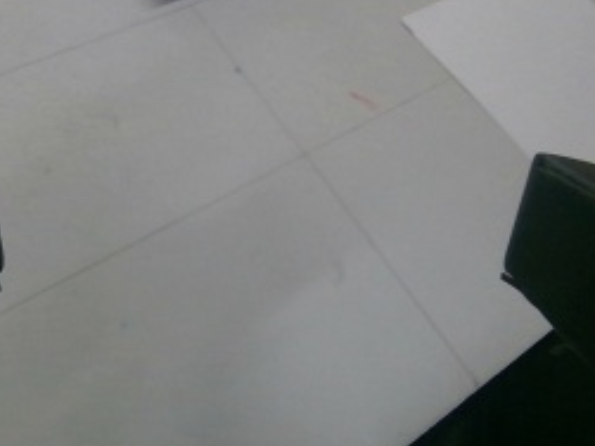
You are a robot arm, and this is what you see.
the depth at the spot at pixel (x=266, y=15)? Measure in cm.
24.2

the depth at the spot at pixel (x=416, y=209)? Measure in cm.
21.7

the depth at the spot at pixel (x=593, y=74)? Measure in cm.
27.5

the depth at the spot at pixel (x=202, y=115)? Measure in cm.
21.0

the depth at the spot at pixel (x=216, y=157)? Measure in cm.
20.4

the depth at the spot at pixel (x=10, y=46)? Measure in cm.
20.2

